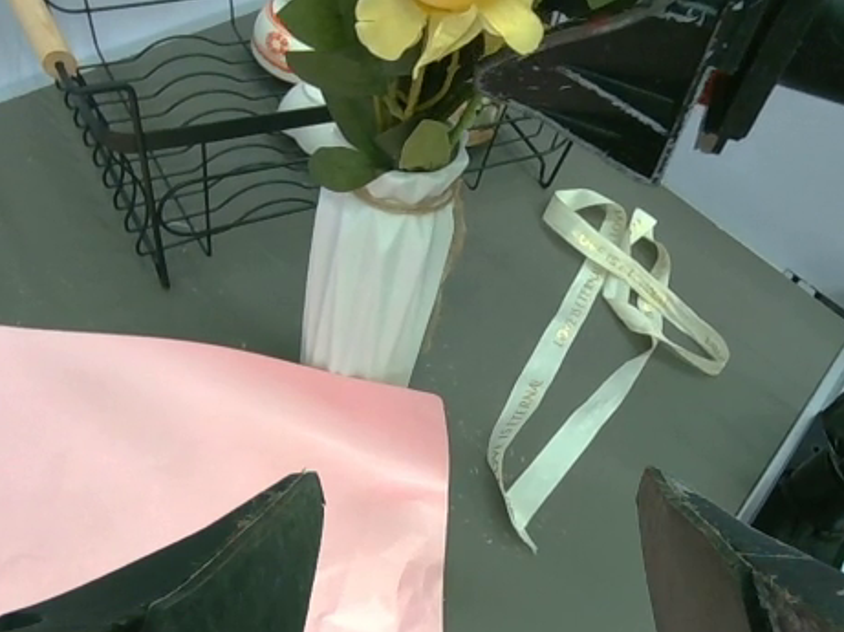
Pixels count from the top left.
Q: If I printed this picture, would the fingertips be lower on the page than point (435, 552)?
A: No.
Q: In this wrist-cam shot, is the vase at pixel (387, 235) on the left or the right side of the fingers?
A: Going by the photo, left.
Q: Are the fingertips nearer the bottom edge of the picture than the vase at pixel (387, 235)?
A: Yes.
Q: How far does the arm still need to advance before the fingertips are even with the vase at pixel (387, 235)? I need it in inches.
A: Around 8.8 inches to go.
